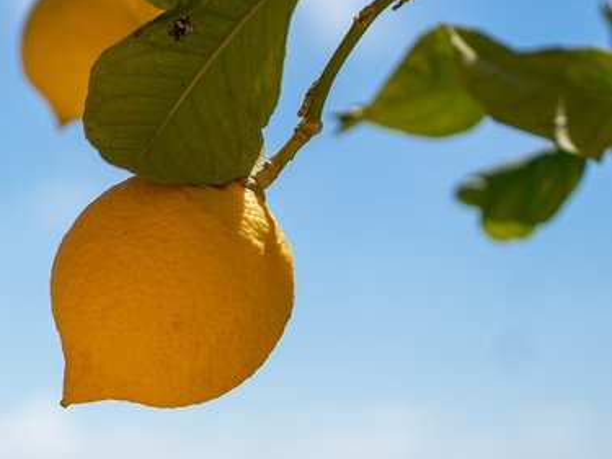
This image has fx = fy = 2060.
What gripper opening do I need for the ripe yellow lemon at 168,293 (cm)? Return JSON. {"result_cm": 6.7}
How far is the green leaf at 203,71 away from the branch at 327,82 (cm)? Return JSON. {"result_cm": 4.9}
